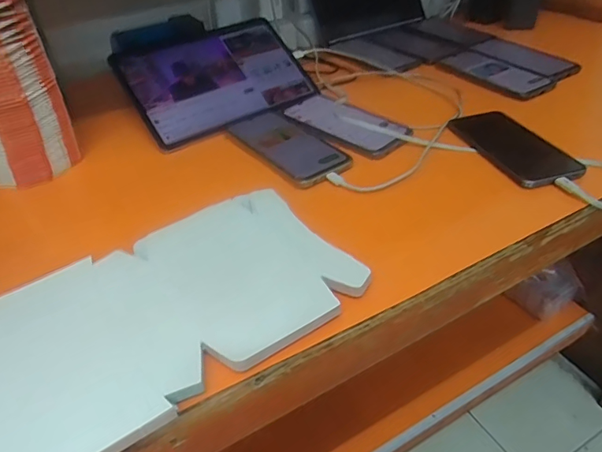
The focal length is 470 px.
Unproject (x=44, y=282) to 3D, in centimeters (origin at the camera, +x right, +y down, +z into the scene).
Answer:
(-21.9, 4.8, 39.6)

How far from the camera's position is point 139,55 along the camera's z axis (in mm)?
614

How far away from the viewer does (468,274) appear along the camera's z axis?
0.41 metres

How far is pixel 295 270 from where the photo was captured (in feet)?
1.32

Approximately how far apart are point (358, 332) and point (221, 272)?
132mm

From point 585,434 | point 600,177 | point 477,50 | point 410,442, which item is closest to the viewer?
point 600,177

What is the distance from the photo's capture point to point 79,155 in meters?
0.57

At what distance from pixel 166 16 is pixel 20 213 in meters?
0.42

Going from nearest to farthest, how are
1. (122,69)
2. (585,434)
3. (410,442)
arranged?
(122,69) < (410,442) < (585,434)

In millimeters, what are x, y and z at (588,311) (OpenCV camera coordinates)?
(687, 203, 1110)

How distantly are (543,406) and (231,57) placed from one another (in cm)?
107.9

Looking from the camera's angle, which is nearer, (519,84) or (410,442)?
(519,84)

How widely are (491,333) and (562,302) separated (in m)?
0.19

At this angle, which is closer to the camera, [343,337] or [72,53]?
[343,337]

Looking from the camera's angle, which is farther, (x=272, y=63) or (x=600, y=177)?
(x=272, y=63)

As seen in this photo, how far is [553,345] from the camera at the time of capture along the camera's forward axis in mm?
1074

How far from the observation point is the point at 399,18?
912mm

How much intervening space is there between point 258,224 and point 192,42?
352mm

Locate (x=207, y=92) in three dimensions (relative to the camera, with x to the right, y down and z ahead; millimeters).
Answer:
(-125, -178, 621)

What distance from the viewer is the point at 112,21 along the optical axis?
2.580ft

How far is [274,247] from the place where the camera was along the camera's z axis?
0.42 meters

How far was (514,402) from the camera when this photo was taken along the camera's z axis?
1145 millimetres

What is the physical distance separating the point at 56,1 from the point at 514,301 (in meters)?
1.11
